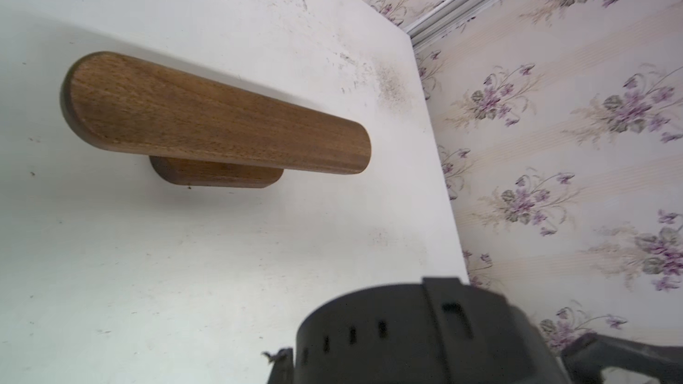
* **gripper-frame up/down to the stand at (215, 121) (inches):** 1.3 up
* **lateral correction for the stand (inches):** 2.3 left
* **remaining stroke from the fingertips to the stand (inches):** 5.4
